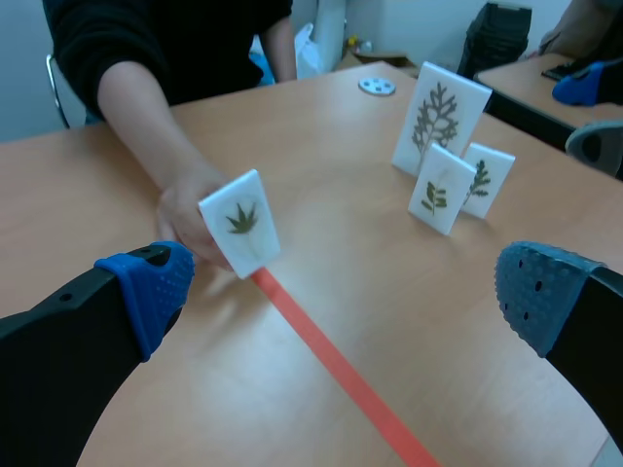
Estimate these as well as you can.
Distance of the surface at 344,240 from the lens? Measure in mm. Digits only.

451

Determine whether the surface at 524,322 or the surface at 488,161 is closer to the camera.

surface at 524,322

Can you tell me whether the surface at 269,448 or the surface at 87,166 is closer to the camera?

surface at 269,448

